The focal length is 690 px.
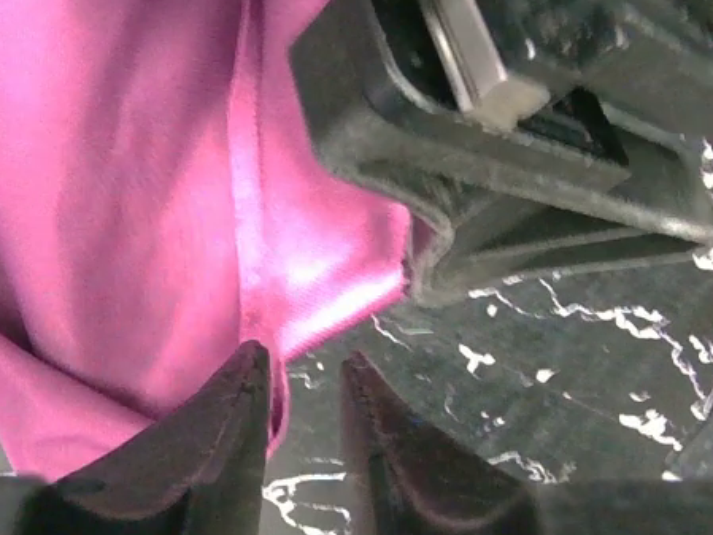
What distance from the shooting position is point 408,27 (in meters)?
0.081

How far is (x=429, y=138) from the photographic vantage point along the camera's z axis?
8.3 cm

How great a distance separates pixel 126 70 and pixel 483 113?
112 millimetres

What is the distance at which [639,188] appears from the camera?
0.124 meters

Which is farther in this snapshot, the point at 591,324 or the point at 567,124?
the point at 591,324

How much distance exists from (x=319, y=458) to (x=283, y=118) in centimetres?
13.1

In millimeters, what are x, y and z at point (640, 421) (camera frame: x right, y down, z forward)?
(124, 68, 309)

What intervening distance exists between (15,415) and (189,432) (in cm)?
11.8

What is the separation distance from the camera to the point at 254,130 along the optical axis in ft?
0.623

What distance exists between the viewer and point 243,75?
184 millimetres

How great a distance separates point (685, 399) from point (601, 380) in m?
0.051

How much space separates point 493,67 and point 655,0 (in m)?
0.029

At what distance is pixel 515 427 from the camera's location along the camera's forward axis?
0.284 meters

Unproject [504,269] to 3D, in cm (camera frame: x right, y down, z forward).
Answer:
(3.7, 0.0, 17.5)

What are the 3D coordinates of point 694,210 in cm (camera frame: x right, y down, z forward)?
(6.6, -1.1, 13.8)

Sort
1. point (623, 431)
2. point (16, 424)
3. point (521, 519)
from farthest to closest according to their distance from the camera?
point (623, 431), point (16, 424), point (521, 519)

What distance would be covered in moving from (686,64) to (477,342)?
0.175 metres

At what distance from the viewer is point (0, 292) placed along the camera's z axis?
18.0 centimetres

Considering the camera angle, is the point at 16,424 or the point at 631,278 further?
the point at 631,278

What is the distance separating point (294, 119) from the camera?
7.59 inches

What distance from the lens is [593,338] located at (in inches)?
10.91

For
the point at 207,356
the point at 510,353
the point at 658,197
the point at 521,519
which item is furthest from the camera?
the point at 510,353

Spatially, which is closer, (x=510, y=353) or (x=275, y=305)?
(x=275, y=305)
